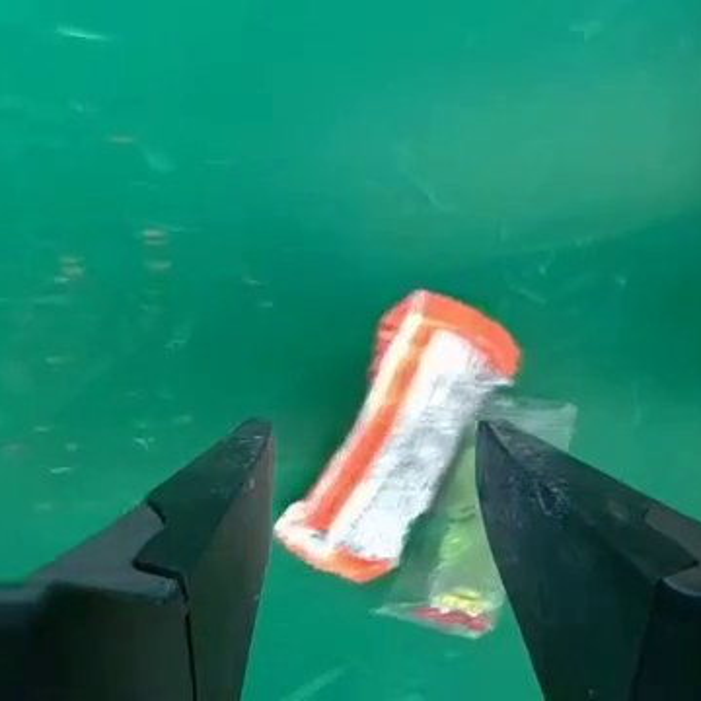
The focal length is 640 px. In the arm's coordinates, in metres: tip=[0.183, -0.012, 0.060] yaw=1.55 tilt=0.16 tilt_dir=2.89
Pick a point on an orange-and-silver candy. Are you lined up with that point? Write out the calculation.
Orange-and-silver candy: pixel (398, 433)
Spot straight below the gripper: (359, 361)
Gap right in the picture: about 0.009 m
Gap up in the picture: about -0.015 m
Picture right, in the arm's axes = (cos(yaw), sin(yaw)) = (cos(1.55), sin(1.55)) = (0.021, 1.000)
Picture up, in the arm's axes = (-sin(yaw), cos(yaw)) = (-1.000, 0.021)
Move = gap right * picture right + gap up * picture up = 0.009 * (0.021, 1.000) + (-0.015) * (-1.000, 0.021) = (0.015, 0.009) m
New position = tip + move = (0.183, -0.012) + (0.015, 0.009) = (0.198, -0.003) m
Distance to move = sqrt(0.015^2 + 0.009^2) = 0.017 m
Lined up (within 0.02 m)? 0.017 < 0.02, so yes
